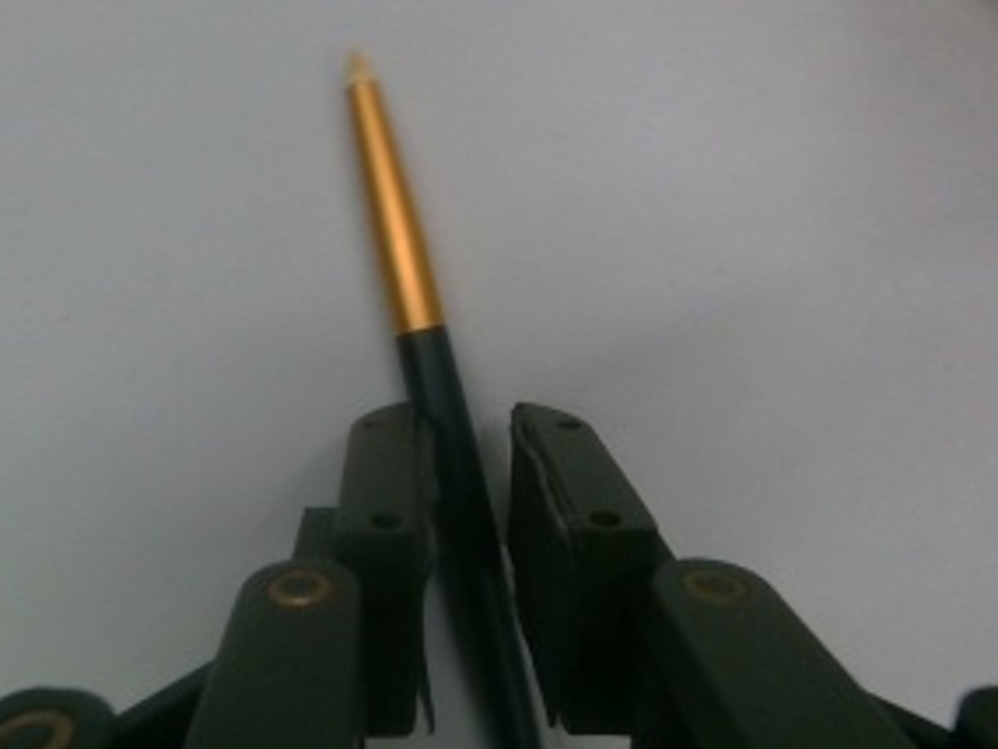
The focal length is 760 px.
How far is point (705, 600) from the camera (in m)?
0.065
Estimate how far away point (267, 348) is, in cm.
10.9
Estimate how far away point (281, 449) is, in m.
0.109
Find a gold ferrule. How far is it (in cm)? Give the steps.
Position in the image: (390, 201)
Opposite edges: (353, 58), (420, 326)
Size in the image = sqrt((420 - 353)^2 + (326 - 58)^2) = 276 px
Real size: about 4.0 cm
Distance from the camera = focal length * real size / size in the image = 760 * 4.0 / 276 = 11.0 cm
